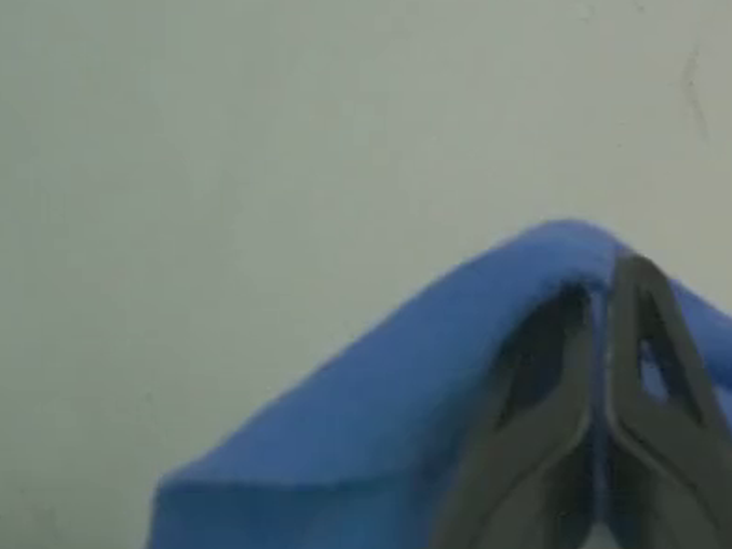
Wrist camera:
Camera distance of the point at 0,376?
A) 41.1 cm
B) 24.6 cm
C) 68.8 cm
A
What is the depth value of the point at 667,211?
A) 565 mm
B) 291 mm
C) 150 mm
B
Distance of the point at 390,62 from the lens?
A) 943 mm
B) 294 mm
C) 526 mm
B
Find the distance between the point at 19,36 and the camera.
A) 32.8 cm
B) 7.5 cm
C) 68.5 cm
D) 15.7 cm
A
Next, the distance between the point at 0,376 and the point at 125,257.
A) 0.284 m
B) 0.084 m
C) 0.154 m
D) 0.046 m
B
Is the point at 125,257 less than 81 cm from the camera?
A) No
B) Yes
B
